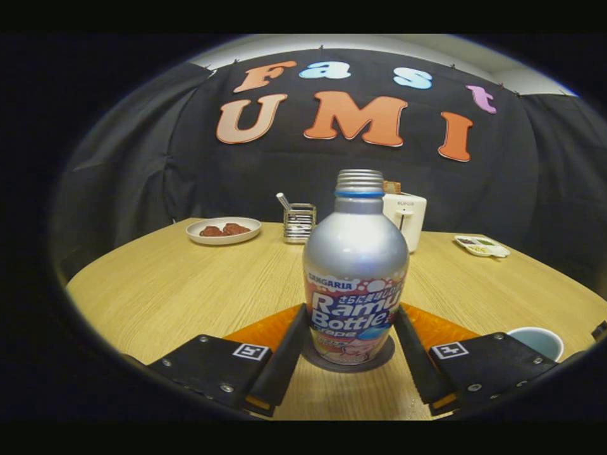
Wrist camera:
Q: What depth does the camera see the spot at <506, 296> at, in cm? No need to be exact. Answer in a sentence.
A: The distance between the lens and the spot at <506, 296> is 21 centimeters.
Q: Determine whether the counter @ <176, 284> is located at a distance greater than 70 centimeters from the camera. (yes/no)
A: no
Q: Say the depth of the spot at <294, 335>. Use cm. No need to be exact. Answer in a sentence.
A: Along the camera's viewing axis, the spot at <294, 335> is 10 centimeters out.
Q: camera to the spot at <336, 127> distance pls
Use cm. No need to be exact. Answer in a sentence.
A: The camera sees the spot at <336, 127> at a depth of 75 centimeters.
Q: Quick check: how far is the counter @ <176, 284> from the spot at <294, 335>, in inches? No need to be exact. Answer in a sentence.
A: distance from the counter @ <176, 284> to the spot at <294, 335> is roughly 12 inches
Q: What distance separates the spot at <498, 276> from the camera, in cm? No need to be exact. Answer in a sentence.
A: The camera sees the spot at <498, 276> at a depth of 29 centimeters.
